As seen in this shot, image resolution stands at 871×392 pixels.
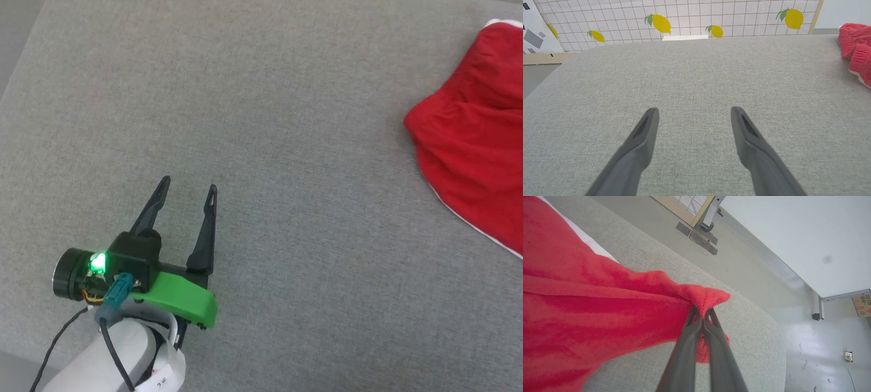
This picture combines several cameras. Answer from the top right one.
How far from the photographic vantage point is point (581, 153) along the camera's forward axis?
186 millimetres

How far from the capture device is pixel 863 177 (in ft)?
0.50

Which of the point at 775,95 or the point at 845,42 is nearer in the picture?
the point at 775,95

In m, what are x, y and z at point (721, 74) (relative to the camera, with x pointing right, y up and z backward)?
(0.036, 0.034, -0.265)

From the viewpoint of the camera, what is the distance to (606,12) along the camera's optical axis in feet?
2.63

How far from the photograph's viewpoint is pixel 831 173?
157 mm

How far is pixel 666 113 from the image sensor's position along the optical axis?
0.22 m

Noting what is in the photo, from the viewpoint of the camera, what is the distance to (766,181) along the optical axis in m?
0.07

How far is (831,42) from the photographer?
333 mm

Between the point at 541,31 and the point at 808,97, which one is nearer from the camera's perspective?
the point at 808,97

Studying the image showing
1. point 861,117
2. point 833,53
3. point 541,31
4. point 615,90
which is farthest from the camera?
point 541,31

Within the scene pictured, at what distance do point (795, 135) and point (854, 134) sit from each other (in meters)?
0.06

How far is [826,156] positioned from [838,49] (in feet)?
0.75

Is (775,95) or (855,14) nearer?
(775,95)

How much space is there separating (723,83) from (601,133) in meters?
0.16

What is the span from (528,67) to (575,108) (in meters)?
1.19

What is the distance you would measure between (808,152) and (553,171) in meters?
0.25

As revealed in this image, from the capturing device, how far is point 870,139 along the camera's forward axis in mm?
177

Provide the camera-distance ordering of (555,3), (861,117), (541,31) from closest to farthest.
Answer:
(861,117) < (555,3) < (541,31)

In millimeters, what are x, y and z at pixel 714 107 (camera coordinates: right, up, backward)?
(21, -11, -219)

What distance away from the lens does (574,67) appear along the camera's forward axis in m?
0.33

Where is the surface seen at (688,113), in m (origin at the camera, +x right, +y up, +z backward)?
(-0.010, -0.018, -0.213)
